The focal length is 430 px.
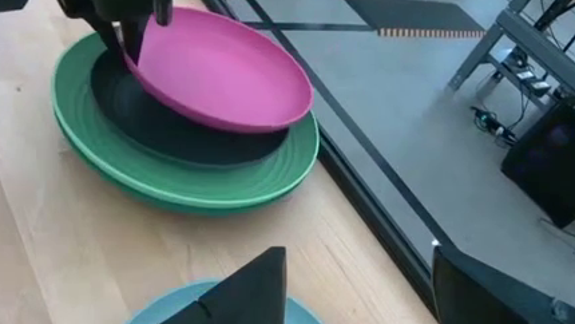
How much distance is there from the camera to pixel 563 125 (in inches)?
79.95

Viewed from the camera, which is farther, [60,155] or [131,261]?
[60,155]

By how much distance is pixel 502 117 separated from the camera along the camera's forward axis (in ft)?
8.991

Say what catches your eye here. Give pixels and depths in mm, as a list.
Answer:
- magenta plate (227, 72): 491 mm
- black plate (174, 126): 404 mm

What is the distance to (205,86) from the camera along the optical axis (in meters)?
0.465

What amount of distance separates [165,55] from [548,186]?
7.342 ft

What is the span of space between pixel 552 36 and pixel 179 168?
3.087 metres

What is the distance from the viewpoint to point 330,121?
2.049 meters

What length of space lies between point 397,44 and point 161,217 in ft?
9.061

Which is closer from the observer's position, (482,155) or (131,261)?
(131,261)

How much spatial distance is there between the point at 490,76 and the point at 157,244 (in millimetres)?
3177

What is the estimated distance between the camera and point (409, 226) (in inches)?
68.84

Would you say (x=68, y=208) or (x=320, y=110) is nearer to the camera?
(x=68, y=208)

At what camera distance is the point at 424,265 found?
0.430m

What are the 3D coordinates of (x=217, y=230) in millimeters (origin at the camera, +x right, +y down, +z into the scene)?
(-62, 62, 390)

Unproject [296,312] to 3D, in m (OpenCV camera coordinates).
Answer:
(0.007, 0.124, 0.351)

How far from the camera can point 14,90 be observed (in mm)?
416

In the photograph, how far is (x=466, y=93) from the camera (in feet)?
9.134
